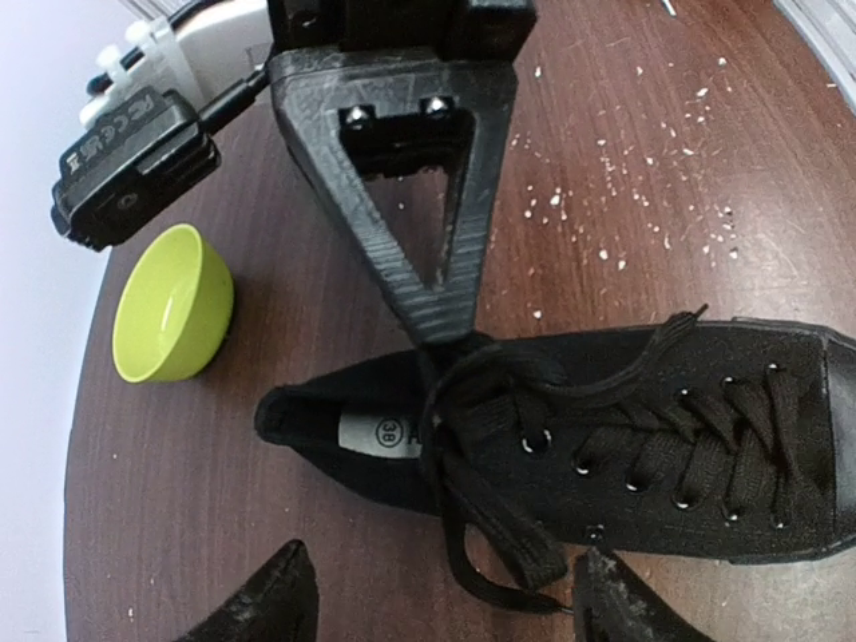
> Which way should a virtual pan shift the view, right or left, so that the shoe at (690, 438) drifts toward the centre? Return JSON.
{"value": "right"}
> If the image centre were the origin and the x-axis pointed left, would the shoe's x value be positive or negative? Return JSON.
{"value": "negative"}
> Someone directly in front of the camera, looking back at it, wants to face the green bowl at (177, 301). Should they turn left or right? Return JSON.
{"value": "right"}
